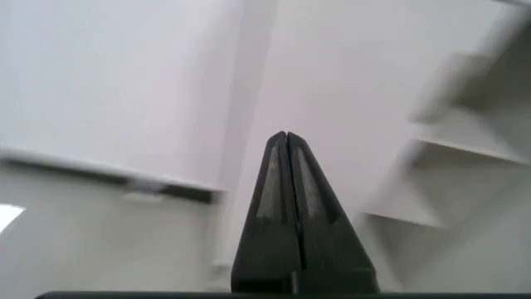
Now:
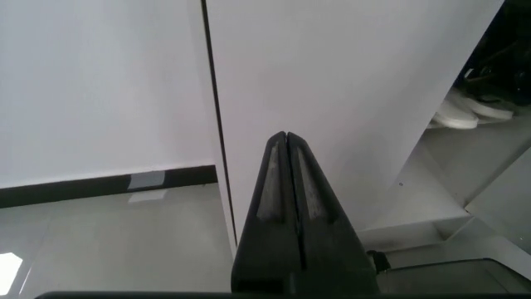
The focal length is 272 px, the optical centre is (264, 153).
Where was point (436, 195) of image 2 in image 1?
out of view
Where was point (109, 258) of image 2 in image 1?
out of view
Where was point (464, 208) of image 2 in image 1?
out of view
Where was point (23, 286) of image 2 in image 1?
out of view
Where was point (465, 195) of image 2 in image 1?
out of view
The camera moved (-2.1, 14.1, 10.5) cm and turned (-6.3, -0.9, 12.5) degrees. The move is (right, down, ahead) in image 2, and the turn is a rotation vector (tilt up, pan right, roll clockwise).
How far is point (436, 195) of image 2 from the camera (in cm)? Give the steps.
Same point in image 1: out of view, so can't triangulate
Estimated depth ≈ 42.8 cm
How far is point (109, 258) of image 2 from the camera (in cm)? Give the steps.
Same point in image 1: out of view, so can't triangulate
Estimated depth ≈ 42.7 cm
